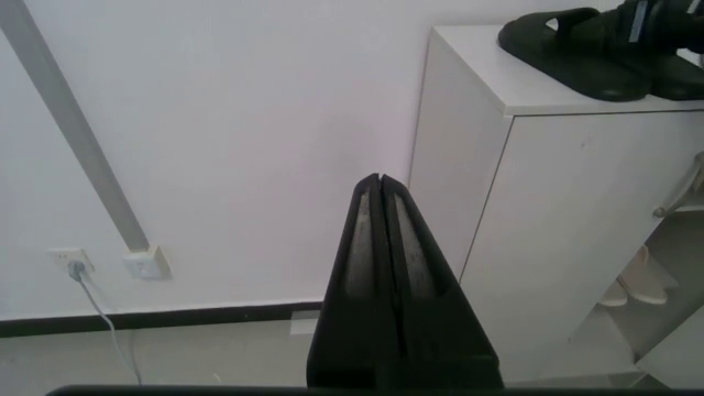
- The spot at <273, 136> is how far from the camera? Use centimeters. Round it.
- approximately 61 centimeters
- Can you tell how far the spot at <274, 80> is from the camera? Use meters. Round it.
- approximately 0.55 meters
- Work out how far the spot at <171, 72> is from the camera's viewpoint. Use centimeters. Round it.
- approximately 53 centimeters
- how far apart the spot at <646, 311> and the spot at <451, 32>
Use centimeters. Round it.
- approximately 71 centimeters
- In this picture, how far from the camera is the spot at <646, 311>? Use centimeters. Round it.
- approximately 74 centimeters
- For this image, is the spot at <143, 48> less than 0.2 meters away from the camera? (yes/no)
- no
